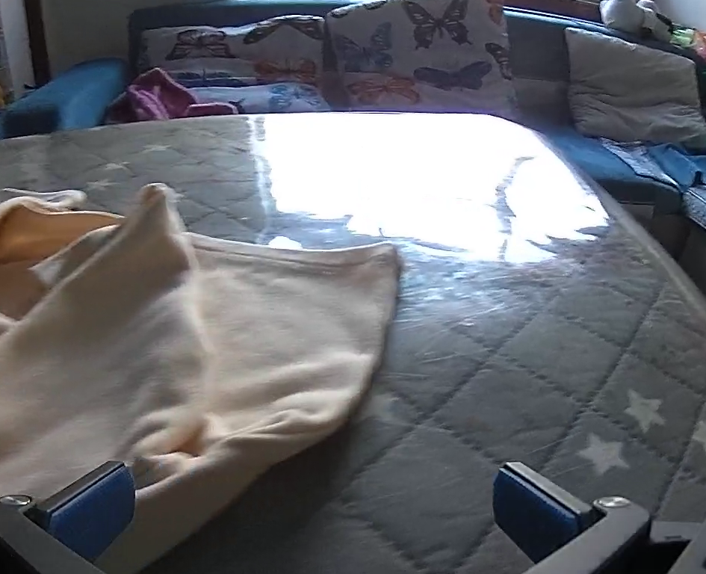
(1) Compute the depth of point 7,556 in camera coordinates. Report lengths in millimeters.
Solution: 64 millimeters.
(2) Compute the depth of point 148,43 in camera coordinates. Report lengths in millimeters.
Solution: 1648 millimeters.
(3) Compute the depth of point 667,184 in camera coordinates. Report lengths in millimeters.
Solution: 1420 millimeters.
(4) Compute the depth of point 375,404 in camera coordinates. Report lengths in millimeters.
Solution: 235 millimeters.
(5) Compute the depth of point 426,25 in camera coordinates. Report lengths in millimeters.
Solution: 1692 millimeters.
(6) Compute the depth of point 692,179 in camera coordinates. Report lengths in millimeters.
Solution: 1434 millimeters.
